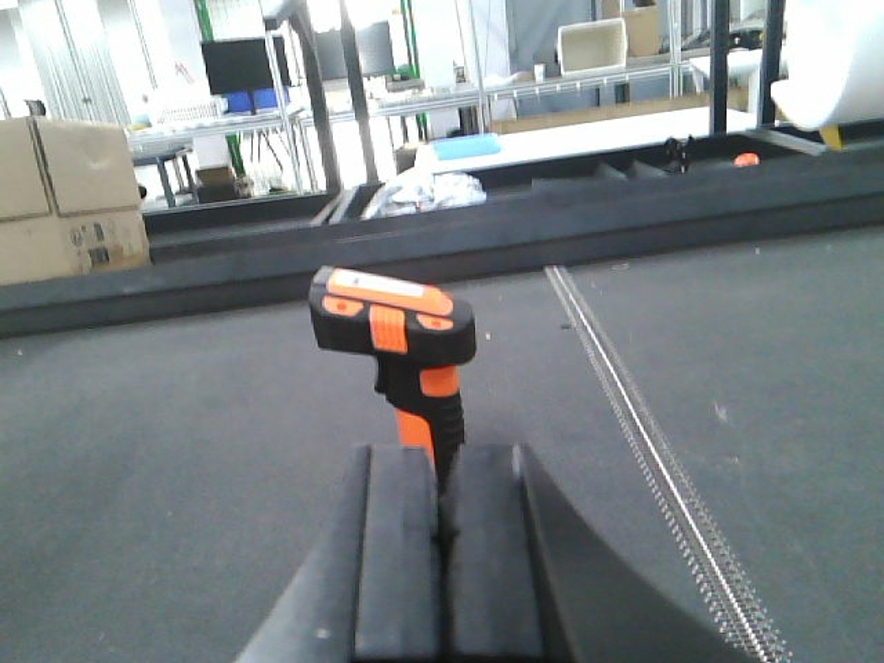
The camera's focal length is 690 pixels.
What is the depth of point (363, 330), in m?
0.41
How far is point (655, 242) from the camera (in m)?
0.95
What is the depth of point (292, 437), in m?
0.62
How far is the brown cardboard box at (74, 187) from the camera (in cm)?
104.9
